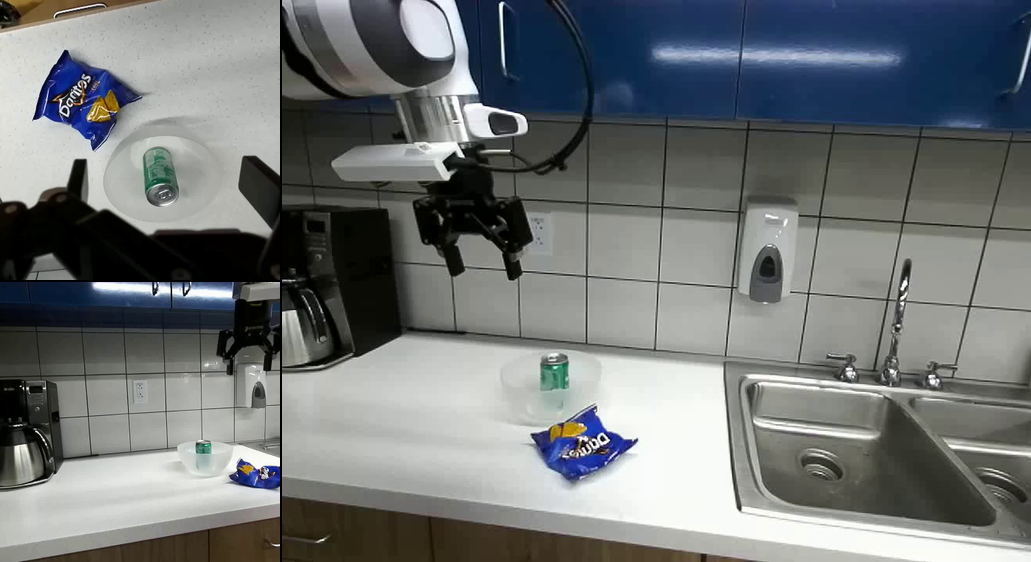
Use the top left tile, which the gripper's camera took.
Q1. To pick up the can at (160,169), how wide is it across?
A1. Around 5.4 cm

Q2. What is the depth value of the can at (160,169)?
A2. Around 48.8 cm

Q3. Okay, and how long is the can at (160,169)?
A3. Around 11.2 cm

